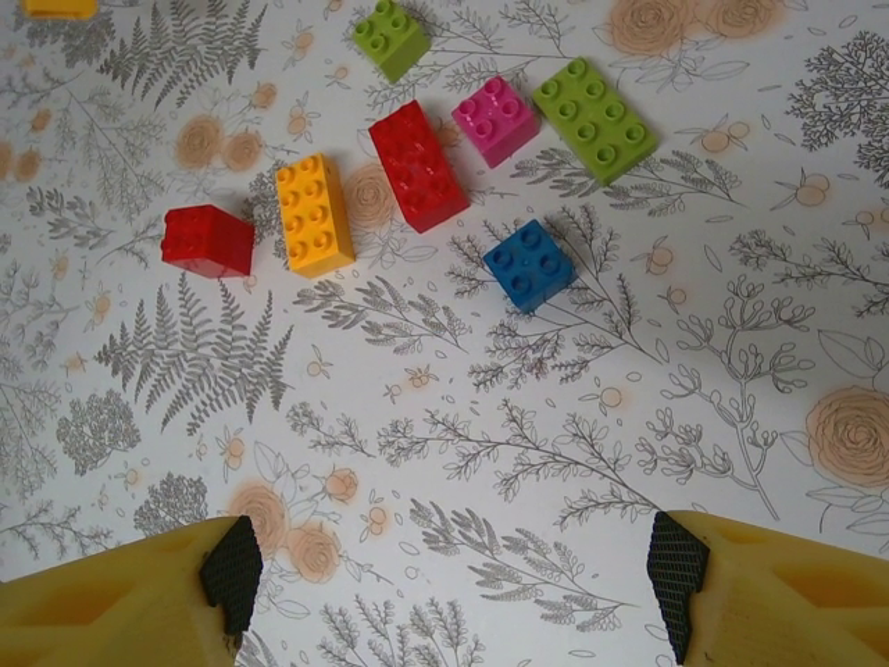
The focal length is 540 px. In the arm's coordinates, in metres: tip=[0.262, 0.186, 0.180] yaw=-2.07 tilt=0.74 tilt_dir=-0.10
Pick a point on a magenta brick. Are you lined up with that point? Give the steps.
Magenta brick: at (496, 121)
Going straight down, the gripper lands at: (577, 489)
Gap right in the picture ≈ -0.024 m
Gap up in the picture ≈ 0.179 m
Picture right, in the arm's axes = (cos(yaw), sin(yaw)) = (cos(-2.07), sin(-2.07)) = (-0.479, -0.878)
Picture up, in the arm's axes = (-sin(yaw), cos(yaw)) = (0.878, -0.479)
Move = gap right * picture right + gap up * picture up = -0.024 * (-0.479, -0.878) + 0.179 * (0.878, -0.479) = (0.169, -0.065) m
New position = tip + move = (0.262, 0.186) + (0.169, -0.065) = (0.431, 0.121) m
Distance to move = sqrt(0.169^2 + (-0.065)^2) = 0.181 m
Lined up (within 0.02 m)? 0.181 >= 0.02, so no
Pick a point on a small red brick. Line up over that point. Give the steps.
Small red brick: at (206, 241)
Going straight down, the gripper lands at: (577, 489)
Gap right in the picture ≈ -0.186 m
Gap up in the picture ≈ 0.135 m
Picture right, in the arm's axes = (cos(yaw), sin(yaw)) = (cos(-2.07), sin(-2.07)) = (-0.479, -0.878)
Picture up, in the arm's axes = (-sin(yaw), cos(yaw)) = (0.878, -0.479)
Move = gap right * picture right + gap up * picture up = -0.186 * (-0.479, -0.878) + 0.135 * (0.878, -0.479) = (0.208, 0.099) m
New position = tip + move = (0.262, 0.186) + (0.208, 0.099) = (0.470, 0.285) m
Distance to move = sqrt(0.208^2 + 0.099^2) = 0.230 m
Lined up to begin with (within 0.02 m)? 0.230 >= 0.02, so no
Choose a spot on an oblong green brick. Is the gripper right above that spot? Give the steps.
Oblong green brick: at (596, 121)
Going straight down, the gripper lands at: (577, 489)
Gap right in the picture ≈ 0.024 m
Gap up in the picture ≈ 0.174 m
Picture right, in the arm's axes = (cos(yaw), sin(yaw)) = (cos(-2.07), sin(-2.07)) = (-0.479, -0.878)
Picture up, in the arm's axes = (-sin(yaw), cos(yaw)) = (0.878, -0.479)
Move = gap right * picture right + gap up * picture up = 0.024 * (-0.479, -0.878) + 0.174 * (0.878, -0.479) = (0.141, -0.104) m
New position = tip + move = (0.262, 0.186) + (0.141, -0.104) = (0.403, 0.082) m
Distance to move = sqrt(0.141^2 + (-0.104)^2) = 0.175 m
Lined up (within 0.02 m)? 0.175 >= 0.02, so no
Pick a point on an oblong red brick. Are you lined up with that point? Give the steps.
Oblong red brick: at (418, 166)
Going straight down, the gripper lands at: (577, 489)
Gap right in the picture ≈ -0.067 m
Gap up in the picture ≈ 0.164 m
Picture right, in the arm's axes = (cos(yaw), sin(yaw)) = (cos(-2.07), sin(-2.07)) = (-0.479, -0.878)
Picture up, in the arm's axes = (-sin(yaw), cos(yaw)) = (0.878, -0.479)
Move = gap right * picture right + gap up * picture up = -0.067 * (-0.479, -0.878) + 0.164 * (0.878, -0.479) = (0.176, -0.020) m
New position = tip + move = (0.262, 0.186) + (0.176, -0.020) = (0.438, 0.166) m
Distance to move = sqrt(0.176^2 + (-0.020)^2) = 0.177 m
Lined up (within 0.02 m)? 0.177 >= 0.02, so no
